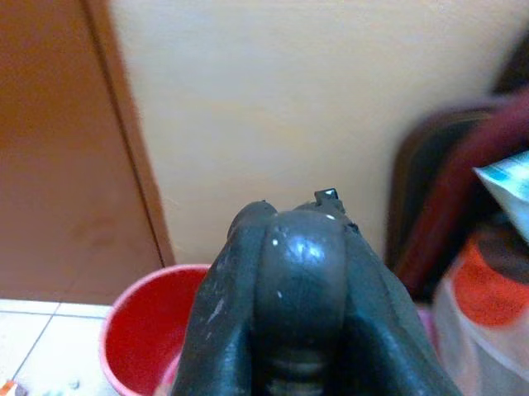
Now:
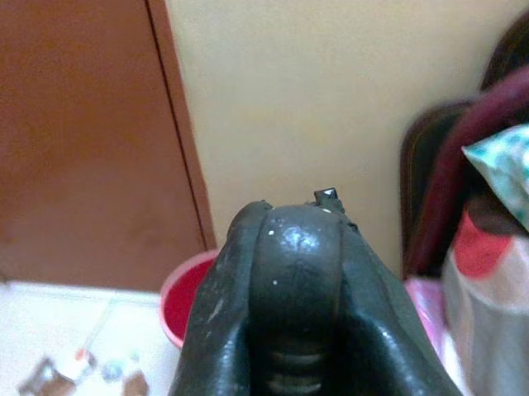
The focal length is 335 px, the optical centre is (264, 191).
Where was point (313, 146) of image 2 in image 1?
[290, 149]
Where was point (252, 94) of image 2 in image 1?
[216, 82]
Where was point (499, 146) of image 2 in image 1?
[525, 172]
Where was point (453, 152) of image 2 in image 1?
[463, 170]
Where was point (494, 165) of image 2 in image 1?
[518, 194]
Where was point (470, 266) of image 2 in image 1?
[477, 309]
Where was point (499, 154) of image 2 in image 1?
[525, 182]
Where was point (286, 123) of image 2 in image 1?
[258, 120]
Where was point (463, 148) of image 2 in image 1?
[476, 168]
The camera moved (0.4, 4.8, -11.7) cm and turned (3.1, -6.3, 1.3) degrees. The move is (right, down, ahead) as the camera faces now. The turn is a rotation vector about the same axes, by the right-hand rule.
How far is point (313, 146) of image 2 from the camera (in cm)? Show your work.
In image 1: (290, 149)
Lens distortion: small
Without the rotation = (290, 149) rotated by (-3.1, 6.3, -1.3) degrees = (327, 166)
Shift in y = 166 − 146 = 20 px
Pixels from centre = 166 − 191 = -25 px
Depth = (focal length × move down − pixels from centre × move ahead) ÷ shift = (335 × 4.8 − (-25) × (-11.7)) ÷ 20 = (1608 − 292.5) ÷ 20 = 1315.5 ÷ 20 = 65.8 cm
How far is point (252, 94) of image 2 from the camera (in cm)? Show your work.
In image 1: (216, 82)
Lens distortion: small
Without the rotation = (216, 82) rotated by (-3.1, 6.3, -1.3) degrees = (251, 103)
Shift in y = 103 − 94 = 9 px, too small to triangulate
Depth by eye ≈ 62.6 cm
